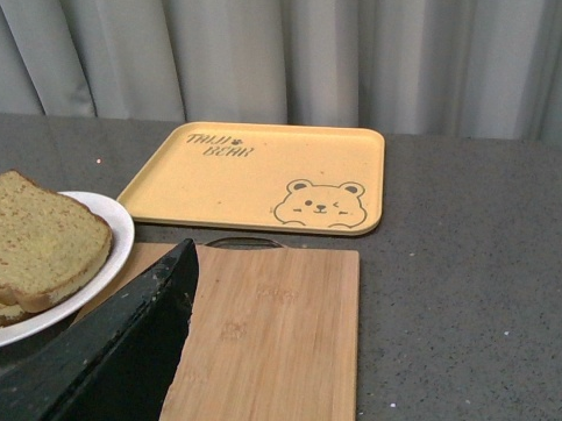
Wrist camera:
Which is closest to the pincers, the wooden cutting board seen at [271, 345] or the bread slice seen at [38, 243]?
The wooden cutting board.
